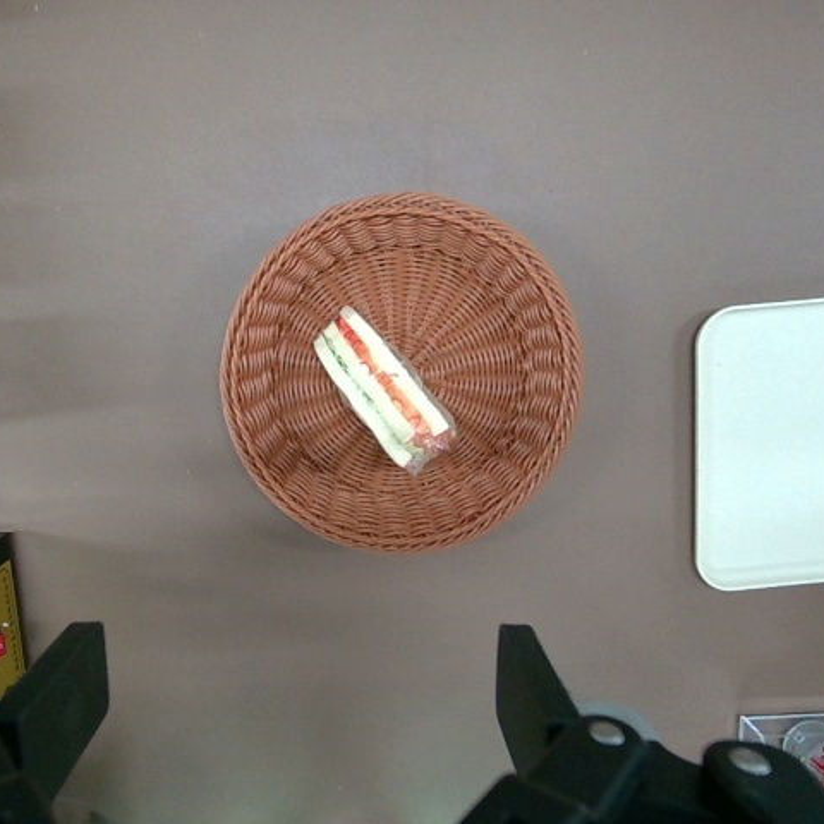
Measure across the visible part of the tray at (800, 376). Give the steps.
Real size ≈ 26.3 cm
Edge pixels: (798, 301), (798, 582)
Size in pixels = 582 − 301 = 281 px
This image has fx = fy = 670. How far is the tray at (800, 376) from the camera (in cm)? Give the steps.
Distance = focal length × real size / size in pixels = 670 × 26.3 / 281 = 62.7 cm
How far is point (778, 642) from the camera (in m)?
0.639
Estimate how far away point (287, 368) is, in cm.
58.0
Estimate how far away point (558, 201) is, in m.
0.567
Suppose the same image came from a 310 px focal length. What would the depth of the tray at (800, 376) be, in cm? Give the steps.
Distance = focal length × real size / size in pixels = 310 × 26.3 / 281 = 29.0 cm
